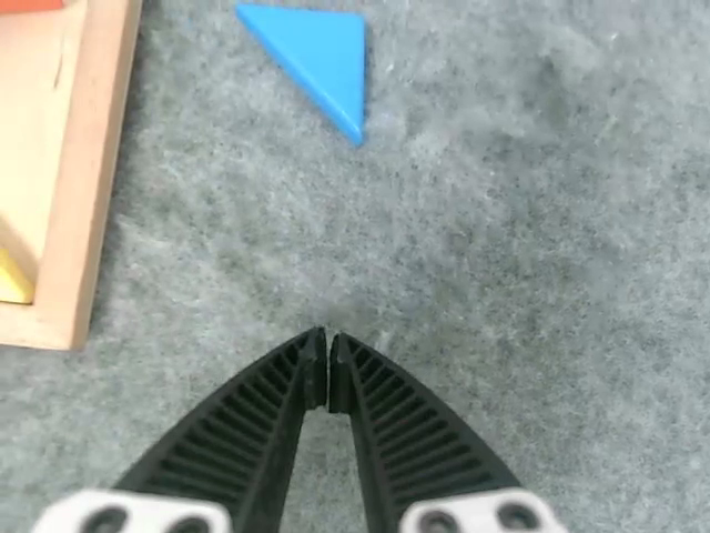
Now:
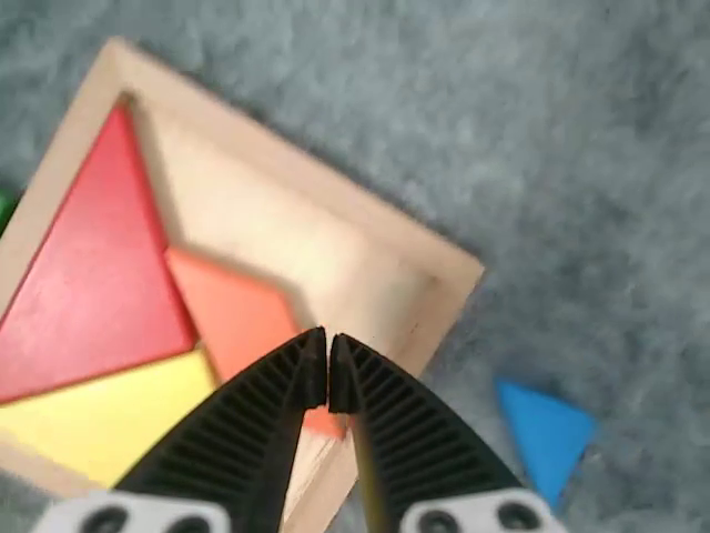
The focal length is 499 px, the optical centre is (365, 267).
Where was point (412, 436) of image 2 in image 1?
on the gripper
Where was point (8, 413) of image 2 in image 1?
out of view
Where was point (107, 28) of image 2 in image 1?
out of view
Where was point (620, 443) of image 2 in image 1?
[415, 54]
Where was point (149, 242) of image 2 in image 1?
out of view
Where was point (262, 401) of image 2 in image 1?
on the gripper
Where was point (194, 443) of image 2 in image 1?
on the gripper
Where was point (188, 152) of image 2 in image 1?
out of view
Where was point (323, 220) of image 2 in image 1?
out of view
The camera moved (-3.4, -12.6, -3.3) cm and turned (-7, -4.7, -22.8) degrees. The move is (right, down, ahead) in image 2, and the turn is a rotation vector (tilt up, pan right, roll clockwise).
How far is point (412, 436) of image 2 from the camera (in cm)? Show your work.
Same point in image 1: it moves with the camera, so can't triangulate
Estimated depth: about 9.1 cm
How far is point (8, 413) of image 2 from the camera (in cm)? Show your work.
Same point in image 1: out of view, so can't triangulate
Estimated depth: about 14.4 cm
